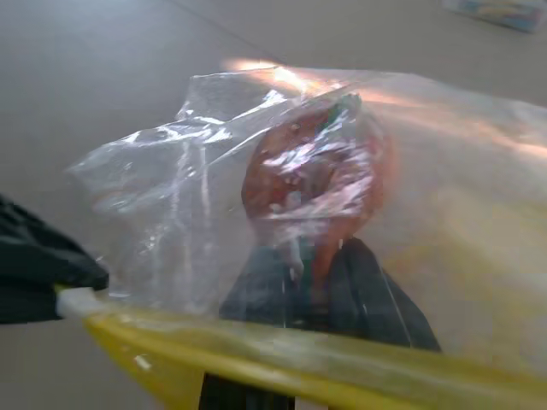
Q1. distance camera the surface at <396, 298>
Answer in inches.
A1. 2.6 in

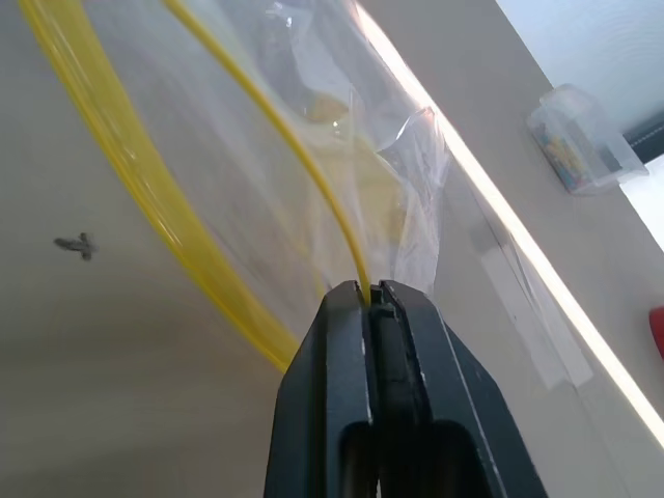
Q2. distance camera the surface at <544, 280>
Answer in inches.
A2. 11.3 in

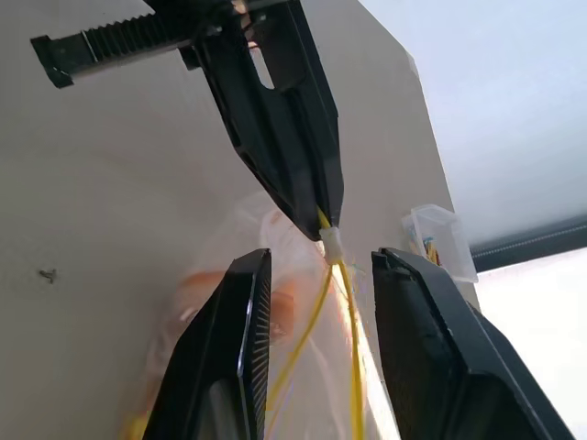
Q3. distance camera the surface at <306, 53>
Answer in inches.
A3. 4.3 in

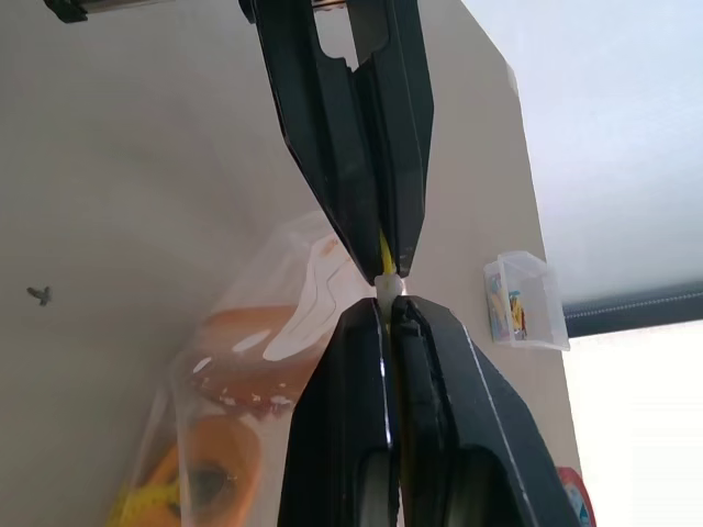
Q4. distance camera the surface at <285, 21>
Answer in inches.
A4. 3.6 in

